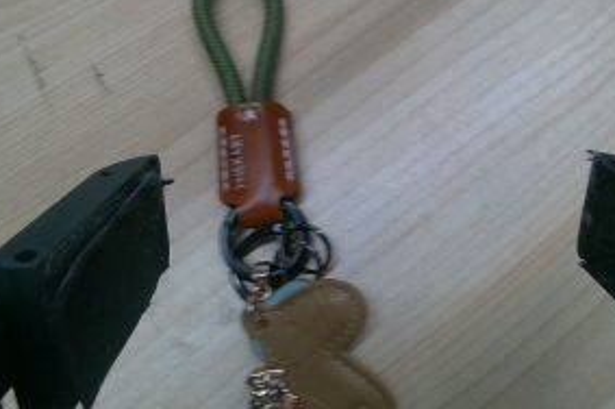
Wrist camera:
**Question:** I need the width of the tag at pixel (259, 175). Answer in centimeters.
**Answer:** 2.3 cm.

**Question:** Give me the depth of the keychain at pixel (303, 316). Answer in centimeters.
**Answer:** 12.9 cm.

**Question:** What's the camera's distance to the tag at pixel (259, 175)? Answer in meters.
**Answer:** 0.144 m.

